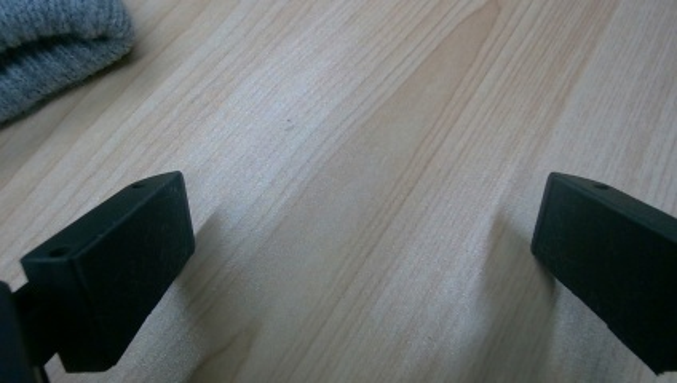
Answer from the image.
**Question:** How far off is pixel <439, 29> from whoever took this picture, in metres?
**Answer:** Somewhere near 0.126 metres.

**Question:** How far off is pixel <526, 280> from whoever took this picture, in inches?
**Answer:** Approximately 3.6 inches.

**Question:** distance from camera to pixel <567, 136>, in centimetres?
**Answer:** About 10.9 centimetres from the camera.

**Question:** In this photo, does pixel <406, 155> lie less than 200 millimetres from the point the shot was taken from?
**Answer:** yes

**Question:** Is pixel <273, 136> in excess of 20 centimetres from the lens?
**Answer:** no

